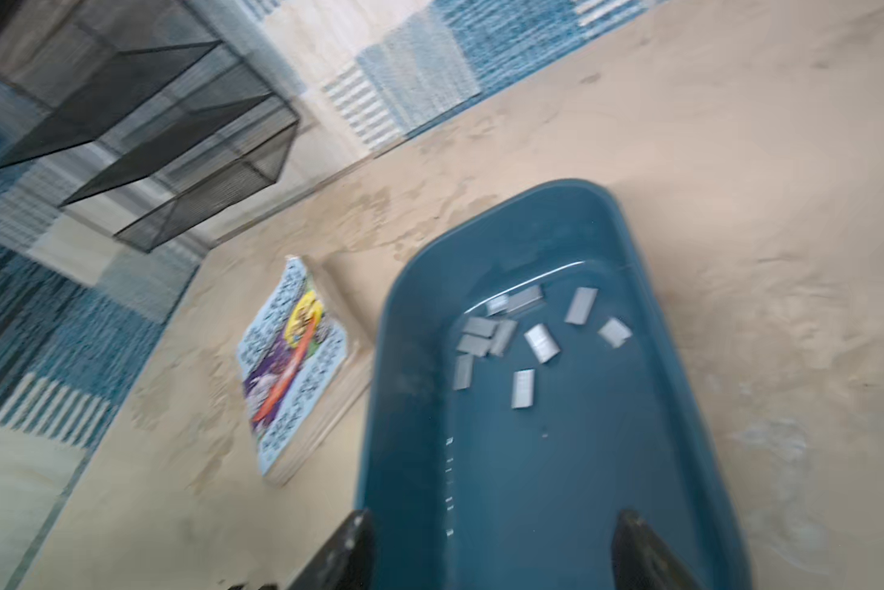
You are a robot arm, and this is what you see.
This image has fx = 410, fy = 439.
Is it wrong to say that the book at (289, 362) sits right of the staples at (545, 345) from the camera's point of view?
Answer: Yes
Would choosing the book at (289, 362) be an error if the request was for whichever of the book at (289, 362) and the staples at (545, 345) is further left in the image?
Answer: No
